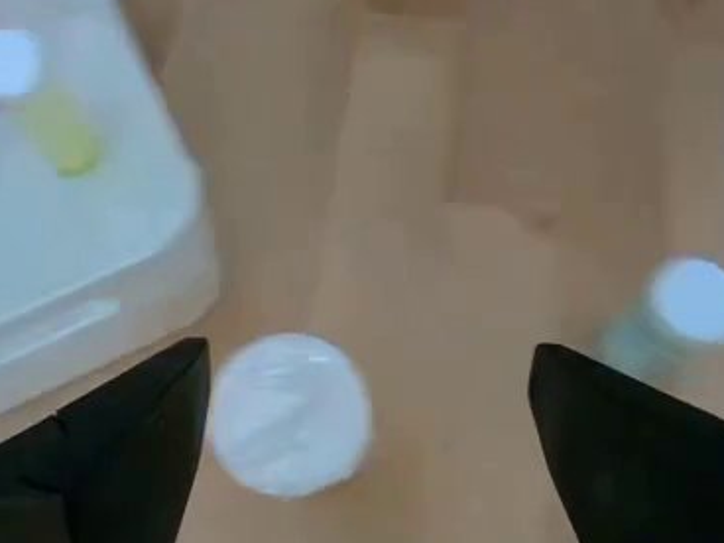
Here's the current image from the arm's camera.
What's the camera's distance to the spot at x=697, y=168?
approximately 11.2 inches

Checking: how far is the spot at x=205, y=120 from my camera right now?
approximately 11.5 inches

For this photo, is the spot at x=608, y=132 or the white cap seen at x=292, y=418 closer to the camera?
the white cap seen at x=292, y=418

